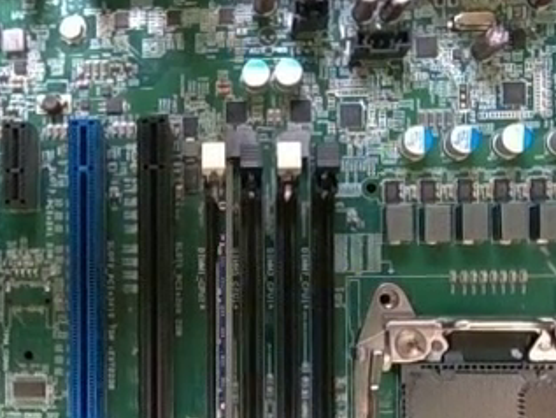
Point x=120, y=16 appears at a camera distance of 21.1 cm.
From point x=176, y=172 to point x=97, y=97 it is 3.4 cm.
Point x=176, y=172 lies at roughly 20.7 cm from the camera.
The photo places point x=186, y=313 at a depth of 20.3 cm.
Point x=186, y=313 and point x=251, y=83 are 6.9 cm apart.
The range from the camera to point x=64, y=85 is 20.8 cm.
